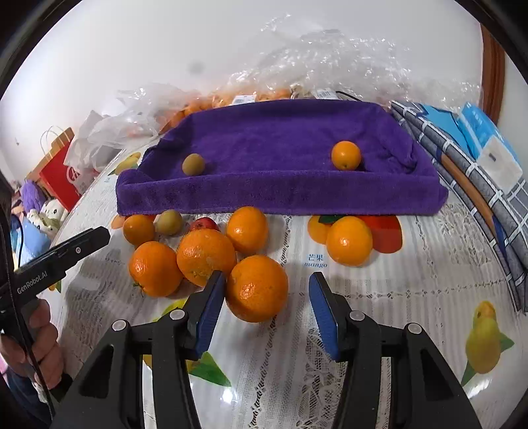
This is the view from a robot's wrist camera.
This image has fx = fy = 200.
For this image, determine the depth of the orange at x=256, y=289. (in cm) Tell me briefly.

The orange at x=256, y=289 sits 9.6 cm from the camera.

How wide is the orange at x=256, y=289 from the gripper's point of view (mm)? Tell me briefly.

The real-world width of the orange at x=256, y=289 is close to 33 mm.

